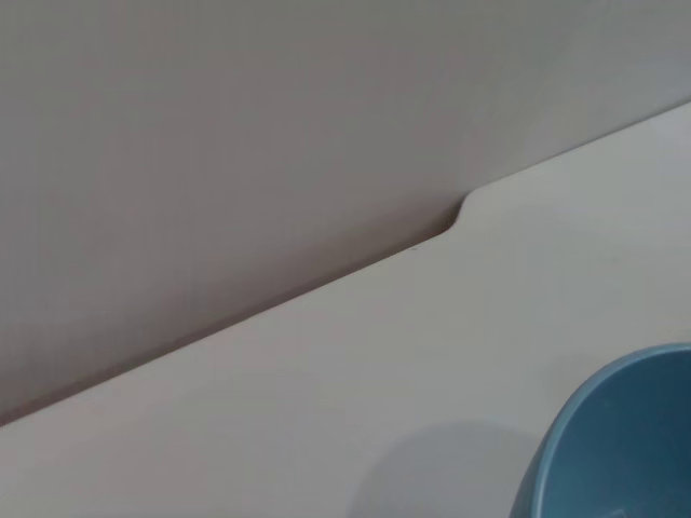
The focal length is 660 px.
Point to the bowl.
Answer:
(626, 447)

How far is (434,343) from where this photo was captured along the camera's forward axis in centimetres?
36.9

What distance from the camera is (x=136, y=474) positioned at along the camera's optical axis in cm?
28.8

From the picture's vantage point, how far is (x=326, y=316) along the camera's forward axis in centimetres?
37.0

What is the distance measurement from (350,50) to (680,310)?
272 millimetres

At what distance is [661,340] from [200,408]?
0.898ft

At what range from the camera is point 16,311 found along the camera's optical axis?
29.0 centimetres

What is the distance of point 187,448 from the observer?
0.30m

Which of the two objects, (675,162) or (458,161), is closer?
(458,161)

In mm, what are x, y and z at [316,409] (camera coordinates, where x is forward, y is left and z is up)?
(325, 11, -73)

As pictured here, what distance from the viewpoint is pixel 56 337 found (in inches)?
12.35

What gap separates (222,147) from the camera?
0.30 meters

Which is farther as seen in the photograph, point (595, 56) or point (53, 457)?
point (595, 56)

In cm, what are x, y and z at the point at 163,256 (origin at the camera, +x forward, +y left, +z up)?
(32.3, 8.6, 0.3)

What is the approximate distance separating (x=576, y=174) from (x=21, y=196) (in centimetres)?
40.9

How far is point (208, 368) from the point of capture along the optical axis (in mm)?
333

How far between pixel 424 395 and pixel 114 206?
17.8cm
